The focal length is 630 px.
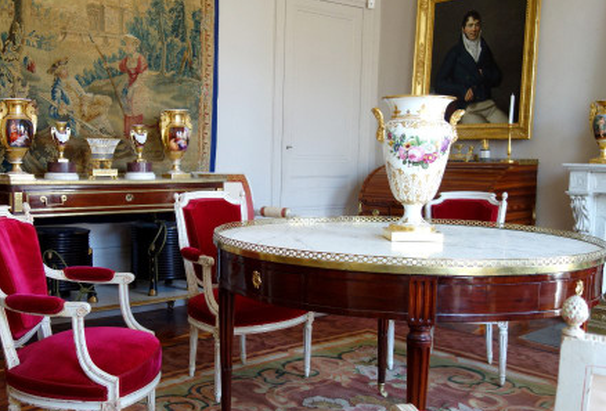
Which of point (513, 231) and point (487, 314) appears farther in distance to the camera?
point (513, 231)

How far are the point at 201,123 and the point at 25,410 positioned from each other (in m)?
2.59

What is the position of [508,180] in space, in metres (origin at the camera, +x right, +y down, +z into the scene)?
(1.42, -0.17, 4.53)

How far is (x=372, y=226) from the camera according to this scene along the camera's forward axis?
8.59 ft

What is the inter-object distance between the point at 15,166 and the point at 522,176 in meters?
3.39

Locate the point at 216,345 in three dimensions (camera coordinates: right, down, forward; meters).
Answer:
(-0.39, 0.63, 2.82)

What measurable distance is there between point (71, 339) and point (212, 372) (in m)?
1.14

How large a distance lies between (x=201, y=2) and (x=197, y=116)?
0.82m

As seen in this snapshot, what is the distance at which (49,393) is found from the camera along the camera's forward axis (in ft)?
6.12

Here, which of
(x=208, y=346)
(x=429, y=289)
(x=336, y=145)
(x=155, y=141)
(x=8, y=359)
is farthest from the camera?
(x=336, y=145)

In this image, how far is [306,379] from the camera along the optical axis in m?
3.12

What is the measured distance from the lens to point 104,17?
4148mm

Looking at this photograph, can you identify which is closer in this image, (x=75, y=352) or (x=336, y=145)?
(x=75, y=352)

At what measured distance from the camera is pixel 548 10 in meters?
4.82

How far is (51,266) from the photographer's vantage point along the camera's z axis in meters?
3.67

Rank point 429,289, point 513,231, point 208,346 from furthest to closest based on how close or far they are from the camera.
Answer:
point 208,346 > point 513,231 > point 429,289

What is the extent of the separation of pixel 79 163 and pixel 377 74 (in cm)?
300

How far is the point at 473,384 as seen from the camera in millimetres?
3168

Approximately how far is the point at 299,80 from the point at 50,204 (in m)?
2.57

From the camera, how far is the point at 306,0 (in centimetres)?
536

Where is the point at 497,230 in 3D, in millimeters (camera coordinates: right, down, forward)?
(771, 101, 2582)

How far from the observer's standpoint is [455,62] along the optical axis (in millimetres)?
5315

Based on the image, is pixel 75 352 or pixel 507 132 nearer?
pixel 75 352
